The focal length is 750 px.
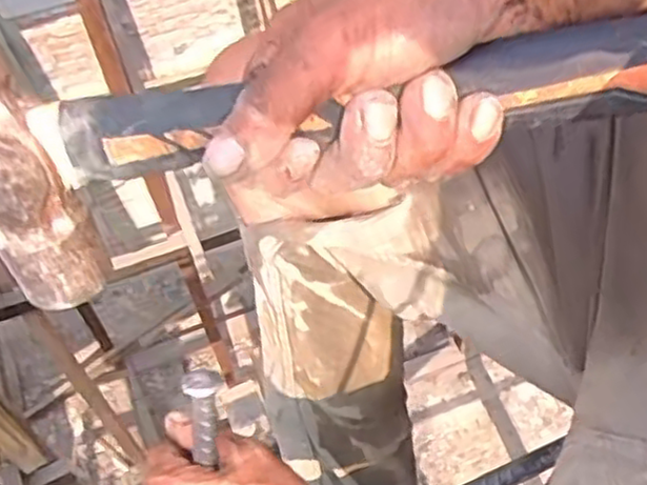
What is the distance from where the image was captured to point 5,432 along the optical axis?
1.766 metres

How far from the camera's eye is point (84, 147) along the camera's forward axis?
289 mm

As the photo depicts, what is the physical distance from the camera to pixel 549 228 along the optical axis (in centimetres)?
39.7

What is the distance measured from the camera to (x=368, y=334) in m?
0.543

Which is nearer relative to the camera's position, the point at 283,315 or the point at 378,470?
the point at 283,315

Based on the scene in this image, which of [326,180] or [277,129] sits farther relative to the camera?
[326,180]

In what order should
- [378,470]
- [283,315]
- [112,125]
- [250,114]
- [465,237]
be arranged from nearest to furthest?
1. [250,114]
2. [112,125]
3. [465,237]
4. [283,315]
5. [378,470]

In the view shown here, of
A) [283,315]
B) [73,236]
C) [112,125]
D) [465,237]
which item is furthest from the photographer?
[283,315]

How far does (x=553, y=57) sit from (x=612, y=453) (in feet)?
0.566

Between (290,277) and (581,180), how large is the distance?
219 millimetres

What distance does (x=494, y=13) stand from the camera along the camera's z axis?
10.23 inches

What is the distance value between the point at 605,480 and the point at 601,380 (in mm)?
48

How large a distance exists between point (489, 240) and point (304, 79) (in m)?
0.192

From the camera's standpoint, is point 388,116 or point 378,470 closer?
point 388,116

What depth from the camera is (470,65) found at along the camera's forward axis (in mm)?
270

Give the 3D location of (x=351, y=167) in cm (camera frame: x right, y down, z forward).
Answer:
(1.1, -2.7, 27.5)

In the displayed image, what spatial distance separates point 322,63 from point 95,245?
0.135 metres

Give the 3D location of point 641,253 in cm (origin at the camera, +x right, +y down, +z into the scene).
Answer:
(15.7, 0.5, 35.7)

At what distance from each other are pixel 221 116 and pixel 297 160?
32 mm

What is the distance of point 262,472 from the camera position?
0.392 m

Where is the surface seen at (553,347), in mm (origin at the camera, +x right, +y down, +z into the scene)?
(123, 56, 389)

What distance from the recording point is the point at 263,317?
562 mm

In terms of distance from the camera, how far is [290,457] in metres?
0.600
